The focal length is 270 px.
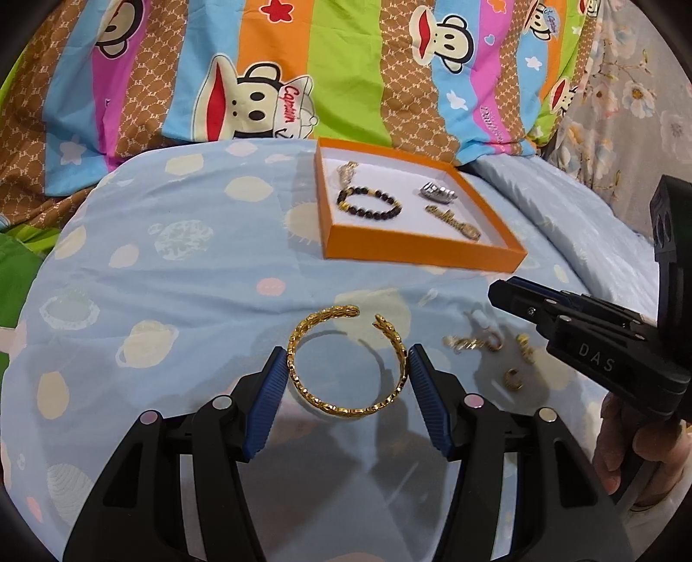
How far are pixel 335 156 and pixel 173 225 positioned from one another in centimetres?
23.2

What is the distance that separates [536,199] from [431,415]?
1.556 ft

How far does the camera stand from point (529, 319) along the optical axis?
0.131 metres

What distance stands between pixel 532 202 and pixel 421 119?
0.274m

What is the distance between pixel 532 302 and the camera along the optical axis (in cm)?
13.2

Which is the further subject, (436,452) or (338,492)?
(436,452)

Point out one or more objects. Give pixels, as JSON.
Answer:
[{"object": "gold open bangle", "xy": [346, 361]}]

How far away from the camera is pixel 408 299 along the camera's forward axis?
0.191 meters

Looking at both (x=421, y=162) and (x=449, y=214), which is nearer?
(x=449, y=214)

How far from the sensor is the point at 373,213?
0.254 m

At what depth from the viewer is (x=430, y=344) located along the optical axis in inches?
6.64

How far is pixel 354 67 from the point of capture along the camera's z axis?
0.378 meters

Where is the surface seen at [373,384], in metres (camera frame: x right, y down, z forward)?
(0.016, 0.059, 0.143)

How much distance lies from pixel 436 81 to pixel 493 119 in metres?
0.214

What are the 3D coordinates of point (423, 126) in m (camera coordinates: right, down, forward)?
(0.151, -0.300, 0.442)

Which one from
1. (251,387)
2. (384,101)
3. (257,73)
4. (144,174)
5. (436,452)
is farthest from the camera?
(384,101)

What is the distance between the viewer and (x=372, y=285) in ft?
0.636

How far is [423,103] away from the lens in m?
0.450
